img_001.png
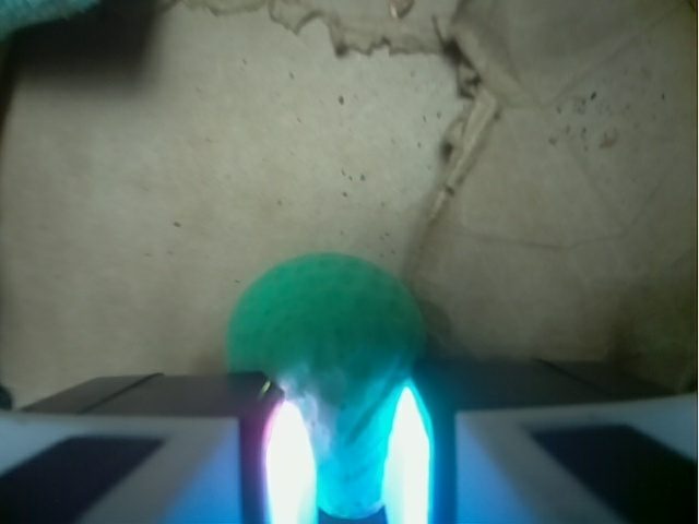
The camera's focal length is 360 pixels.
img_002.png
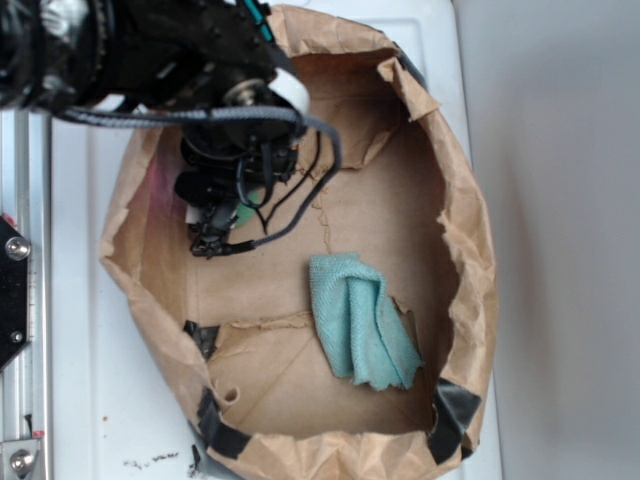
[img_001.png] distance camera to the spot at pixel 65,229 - 3.1in
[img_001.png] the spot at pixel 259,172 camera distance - 3.0in
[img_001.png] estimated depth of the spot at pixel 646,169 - 2.7in
